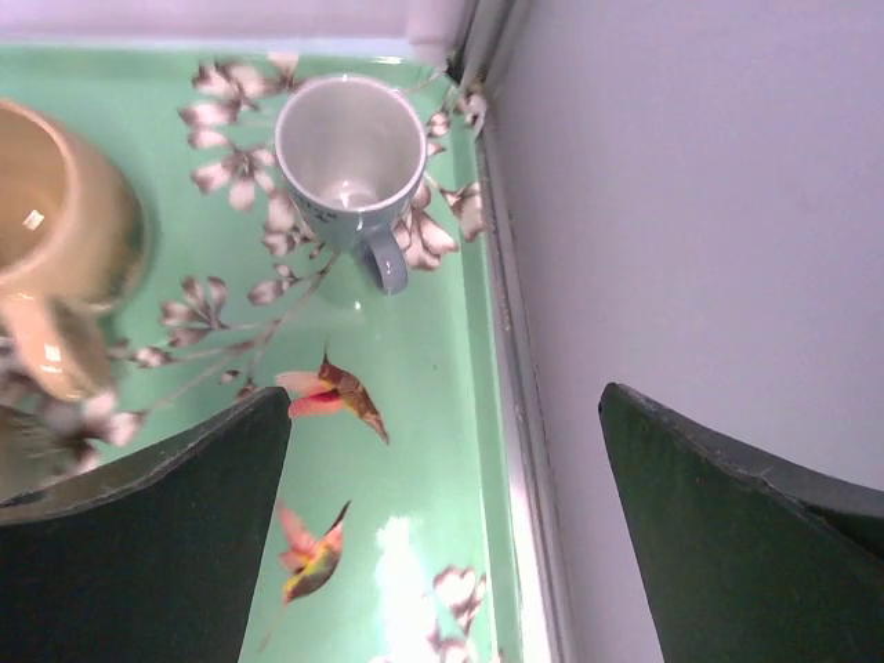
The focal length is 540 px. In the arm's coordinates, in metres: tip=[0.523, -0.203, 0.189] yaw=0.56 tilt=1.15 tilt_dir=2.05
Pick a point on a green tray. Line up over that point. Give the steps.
Green tray: at (258, 296)
Where the gripper would land: (396, 437)
Offset right in the picture: about -0.080 m
Offset up in the picture: about 0.079 m
Picture right, in the arm's axes = (cos(yaw), sin(yaw)) = (cos(0.56), sin(0.56)) = (0.847, 0.531)
Picture up, in the arm's axes = (-sin(yaw), cos(yaw)) = (-0.531, 0.847)
Move = offset right * picture right + offset up * picture up = -0.080 * (0.847, 0.531) + 0.079 * (-0.531, 0.847) = (-0.110, 0.024) m
Target = tip + move = (0.523, -0.203) + (-0.110, 0.024) = (0.413, -0.179) m
Distance to move = sqrt((-0.110)^2 + 0.024^2) = 0.113 m
Lined up before the move (within 0.02 m)? 0.113 >= 0.02, so no
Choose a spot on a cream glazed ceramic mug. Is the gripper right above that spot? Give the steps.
Cream glazed ceramic mug: at (72, 224)
Where the gripper would land: (396, 437)
Offset right in the picture: about -0.140 m
Offset up in the picture: about 0.077 m
Picture right, in the arm's axes = (cos(yaw), sin(yaw)) = (cos(0.56), sin(0.56)) = (0.847, 0.531)
Picture up, in the arm's axes = (-sin(yaw), cos(yaw)) = (-0.531, 0.847)
Move = offset right * picture right + offset up * picture up = -0.140 * (0.847, 0.531) + 0.077 * (-0.531, 0.847) = (-0.159, -0.009) m
Target = tip + move = (0.523, -0.203) + (-0.159, -0.009) = (0.364, -0.212) m
Distance to move = sqrt((-0.159)^2 + (-0.009)^2) = 0.159 m
Lined up (within 0.02 m)? 0.159 >= 0.02, so no
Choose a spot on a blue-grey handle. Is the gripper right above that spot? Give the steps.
Blue-grey handle: at (381, 254)
Where the gripper would land: (396, 437)
Offset right in the picture: about -0.014 m
Offset up in the picture: about 0.080 m
Picture right, in the arm's axes = (cos(yaw), sin(yaw)) = (cos(0.56), sin(0.56)) = (0.847, 0.531)
Picture up, in the arm's axes = (-sin(yaw), cos(yaw)) = (-0.531, 0.847)
Move = offset right * picture right + offset up * picture up = -0.014 * (0.847, 0.531) + 0.080 * (-0.531, 0.847) = (-0.054, 0.060) m
Target = tip + move = (0.523, -0.203) + (-0.054, 0.060) = (0.469, -0.143) m
Distance to move = sqrt((-0.054)^2 + 0.060^2) = 0.081 m
Lined up (within 0.02 m)? 0.081 >= 0.02, so no
